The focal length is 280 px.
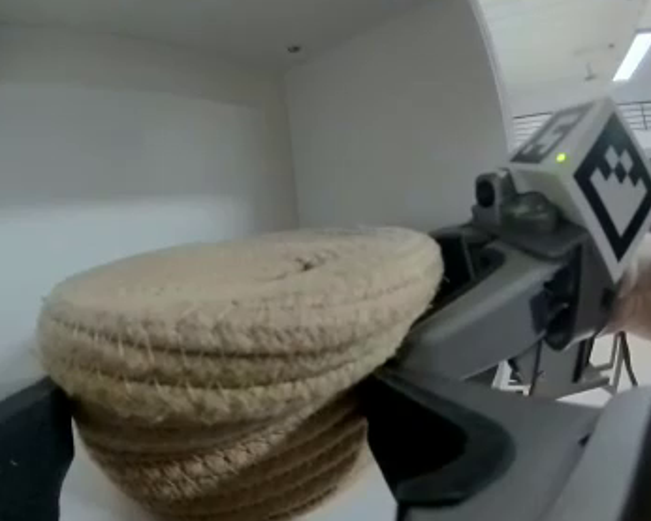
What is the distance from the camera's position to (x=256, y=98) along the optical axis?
1.004 feet

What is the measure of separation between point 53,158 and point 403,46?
0.334 metres

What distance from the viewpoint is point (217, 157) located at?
0.269 m

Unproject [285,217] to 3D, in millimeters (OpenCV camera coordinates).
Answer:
(-49, -55, 354)

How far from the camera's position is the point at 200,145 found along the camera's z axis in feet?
0.824

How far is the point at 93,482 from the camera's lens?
0.750 ft

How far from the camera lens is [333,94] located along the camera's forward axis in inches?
12.02

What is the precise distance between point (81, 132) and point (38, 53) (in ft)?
0.268

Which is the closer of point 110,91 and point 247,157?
point 110,91

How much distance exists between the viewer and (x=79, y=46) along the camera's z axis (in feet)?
0.460

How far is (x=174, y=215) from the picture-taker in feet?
0.770

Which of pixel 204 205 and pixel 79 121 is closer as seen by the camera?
pixel 79 121

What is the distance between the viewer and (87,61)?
14.9 centimetres

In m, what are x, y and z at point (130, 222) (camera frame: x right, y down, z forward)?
(-0.164, -0.032, 0.201)

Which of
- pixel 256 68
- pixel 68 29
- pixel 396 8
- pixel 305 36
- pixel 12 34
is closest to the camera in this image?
pixel 12 34

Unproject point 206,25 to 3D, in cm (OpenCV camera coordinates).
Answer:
(-9.7, -22.8, 20.4)

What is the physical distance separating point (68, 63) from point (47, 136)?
0.232 ft

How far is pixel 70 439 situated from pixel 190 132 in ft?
0.880

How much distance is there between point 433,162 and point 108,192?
0.957ft

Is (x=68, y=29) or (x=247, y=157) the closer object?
(x=68, y=29)

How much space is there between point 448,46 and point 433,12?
1.47 inches

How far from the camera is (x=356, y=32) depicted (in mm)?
264

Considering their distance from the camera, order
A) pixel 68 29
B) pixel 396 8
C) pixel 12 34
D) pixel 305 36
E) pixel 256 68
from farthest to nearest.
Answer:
pixel 256 68
pixel 305 36
pixel 396 8
pixel 68 29
pixel 12 34
